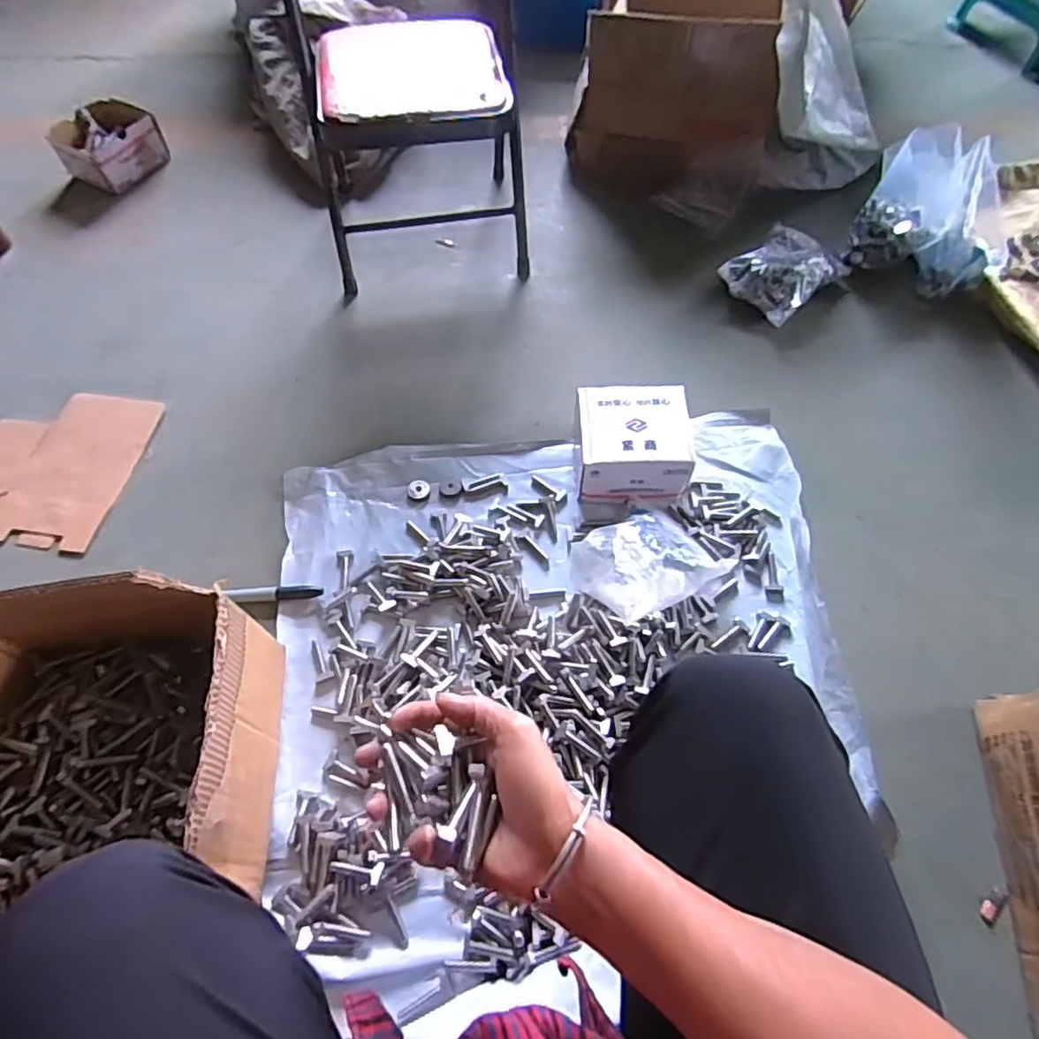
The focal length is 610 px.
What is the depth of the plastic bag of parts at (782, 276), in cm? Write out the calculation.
Endpoints: (742, 301), (818, 242)
True size ≈ 16.3 cm
Apparent size = √((818 - 742)² + (301 - 242)²) = 96 px
Depth = focal length × true size / apparent size = 610 × 16.3 / 96 = 103.6 cm
